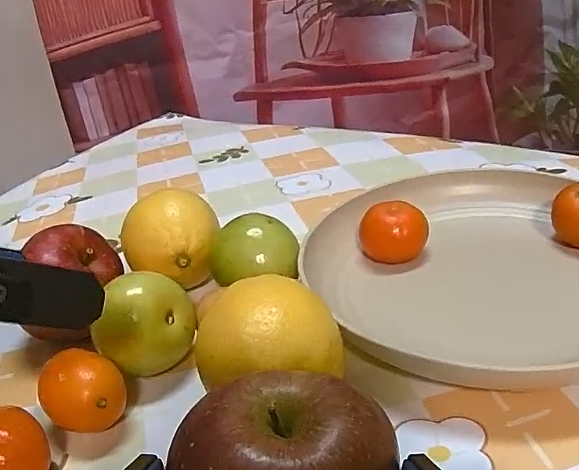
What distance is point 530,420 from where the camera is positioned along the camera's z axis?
20.3cm

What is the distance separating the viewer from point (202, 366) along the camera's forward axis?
0.691 feet

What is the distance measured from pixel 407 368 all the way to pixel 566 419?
2.63 inches

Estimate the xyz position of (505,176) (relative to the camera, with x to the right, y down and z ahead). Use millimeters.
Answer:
(135, -40, 352)

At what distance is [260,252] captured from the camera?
0.283 metres

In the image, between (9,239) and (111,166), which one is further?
(111,166)

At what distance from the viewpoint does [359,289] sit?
11.62 inches

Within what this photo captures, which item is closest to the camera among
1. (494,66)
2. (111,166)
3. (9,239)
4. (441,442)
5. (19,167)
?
(441,442)

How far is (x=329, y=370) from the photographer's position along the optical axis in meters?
0.206

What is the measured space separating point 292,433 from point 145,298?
0.136m

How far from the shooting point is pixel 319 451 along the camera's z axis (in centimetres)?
11.9

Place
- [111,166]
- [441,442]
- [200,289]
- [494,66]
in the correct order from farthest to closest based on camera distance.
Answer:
[494,66] > [111,166] > [200,289] > [441,442]

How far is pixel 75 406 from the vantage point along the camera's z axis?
215 mm

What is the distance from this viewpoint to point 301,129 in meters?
0.587

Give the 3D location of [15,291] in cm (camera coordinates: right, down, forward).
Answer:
(-7.4, 1.3, 14.6)

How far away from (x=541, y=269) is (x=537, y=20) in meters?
0.867

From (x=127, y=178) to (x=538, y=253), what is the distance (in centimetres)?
37.0

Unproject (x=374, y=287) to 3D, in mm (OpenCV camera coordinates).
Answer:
(43, 26, 297)

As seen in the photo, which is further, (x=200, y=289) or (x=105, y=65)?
(x=105, y=65)

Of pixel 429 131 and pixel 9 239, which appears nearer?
pixel 9 239

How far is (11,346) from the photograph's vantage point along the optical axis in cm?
30.6

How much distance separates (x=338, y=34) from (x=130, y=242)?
72.7cm

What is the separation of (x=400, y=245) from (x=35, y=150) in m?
1.108
